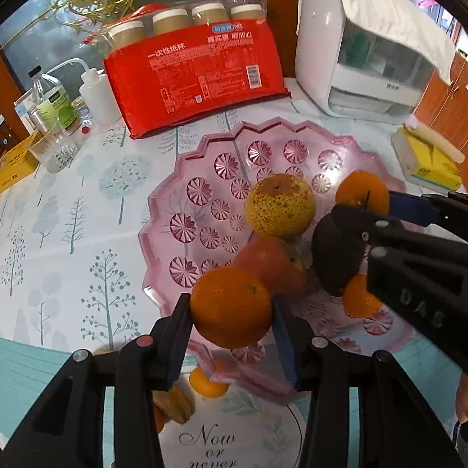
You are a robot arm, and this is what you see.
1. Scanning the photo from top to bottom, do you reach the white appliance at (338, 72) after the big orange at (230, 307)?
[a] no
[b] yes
[a] no
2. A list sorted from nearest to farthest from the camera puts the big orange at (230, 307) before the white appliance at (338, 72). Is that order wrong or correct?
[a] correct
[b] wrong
[a] correct
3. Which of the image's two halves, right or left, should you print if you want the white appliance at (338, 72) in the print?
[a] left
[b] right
[b] right
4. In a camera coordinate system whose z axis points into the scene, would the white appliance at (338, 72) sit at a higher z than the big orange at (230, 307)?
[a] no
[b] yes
[b] yes
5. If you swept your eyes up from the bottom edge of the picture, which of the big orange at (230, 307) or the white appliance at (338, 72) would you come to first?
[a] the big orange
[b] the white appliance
[a] the big orange
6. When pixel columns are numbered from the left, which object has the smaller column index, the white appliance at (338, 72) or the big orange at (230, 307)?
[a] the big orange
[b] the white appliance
[a] the big orange
